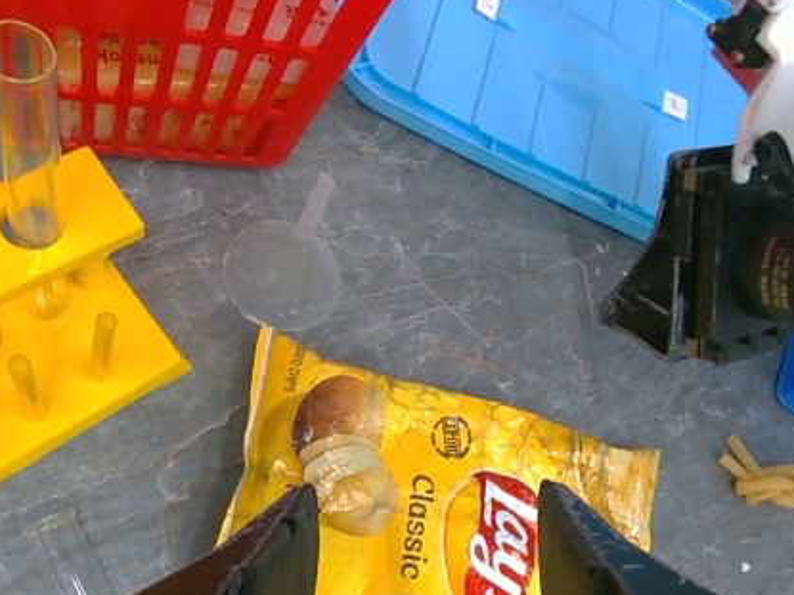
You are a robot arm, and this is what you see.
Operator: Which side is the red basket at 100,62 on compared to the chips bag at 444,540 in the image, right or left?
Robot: left
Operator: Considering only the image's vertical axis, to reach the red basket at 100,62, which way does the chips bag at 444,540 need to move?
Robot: up
